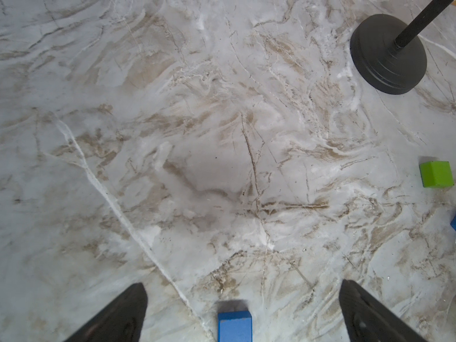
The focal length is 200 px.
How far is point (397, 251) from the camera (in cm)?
22.9
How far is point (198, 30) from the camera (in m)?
0.238
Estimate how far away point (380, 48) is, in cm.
26.5
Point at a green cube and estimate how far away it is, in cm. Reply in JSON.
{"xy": [435, 174], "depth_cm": 24.4}
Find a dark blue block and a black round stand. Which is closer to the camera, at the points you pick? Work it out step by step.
Dark blue block: at (234, 329), depth ≈ 16.9 cm
Black round stand: at (388, 54), depth ≈ 26.5 cm
Depths: 16.9 < 26.5
Closer to the camera: dark blue block
